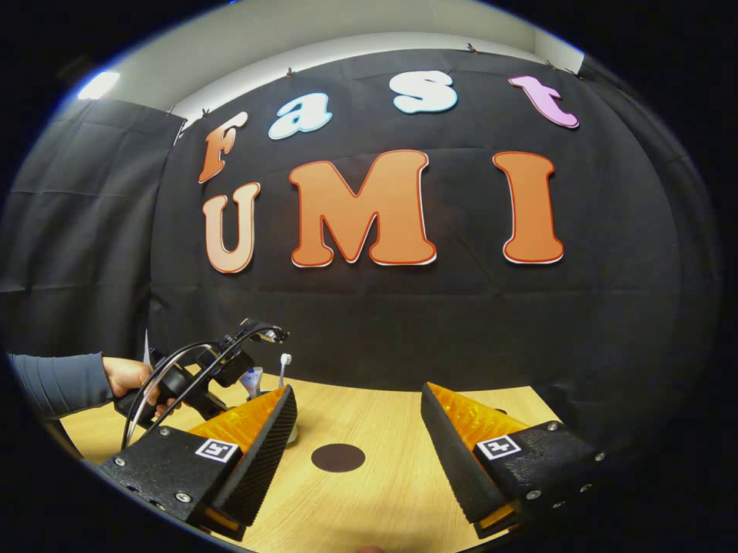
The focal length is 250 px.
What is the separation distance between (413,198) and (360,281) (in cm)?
24.5

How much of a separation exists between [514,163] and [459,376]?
0.586 m

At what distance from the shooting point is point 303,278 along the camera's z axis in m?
0.617

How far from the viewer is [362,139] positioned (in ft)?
1.769

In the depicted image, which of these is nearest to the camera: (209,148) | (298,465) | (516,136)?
(298,465)

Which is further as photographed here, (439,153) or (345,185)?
(345,185)

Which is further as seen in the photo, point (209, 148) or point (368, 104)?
point (209, 148)

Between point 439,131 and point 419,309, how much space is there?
485mm

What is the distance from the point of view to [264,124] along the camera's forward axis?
64.7 centimetres

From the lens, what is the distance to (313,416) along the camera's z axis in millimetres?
459

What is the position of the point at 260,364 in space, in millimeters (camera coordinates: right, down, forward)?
(-360, 332, 715)

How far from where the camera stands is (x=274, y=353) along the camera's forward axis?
0.689 m

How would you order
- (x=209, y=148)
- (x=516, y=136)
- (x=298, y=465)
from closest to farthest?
(x=298, y=465) < (x=516, y=136) < (x=209, y=148)

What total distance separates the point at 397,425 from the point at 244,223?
735 millimetres

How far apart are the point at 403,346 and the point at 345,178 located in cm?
47.8

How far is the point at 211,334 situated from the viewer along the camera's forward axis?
2.491ft

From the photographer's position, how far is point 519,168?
425 millimetres

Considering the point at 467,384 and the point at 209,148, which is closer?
the point at 467,384

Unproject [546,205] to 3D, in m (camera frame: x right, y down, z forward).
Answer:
(0.393, -0.180, 0.415)

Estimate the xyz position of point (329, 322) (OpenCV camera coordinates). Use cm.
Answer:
(-10.1, 13.2, 61.3)

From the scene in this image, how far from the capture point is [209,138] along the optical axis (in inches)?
28.99

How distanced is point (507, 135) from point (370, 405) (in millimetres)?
811

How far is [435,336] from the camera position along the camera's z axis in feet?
1.756
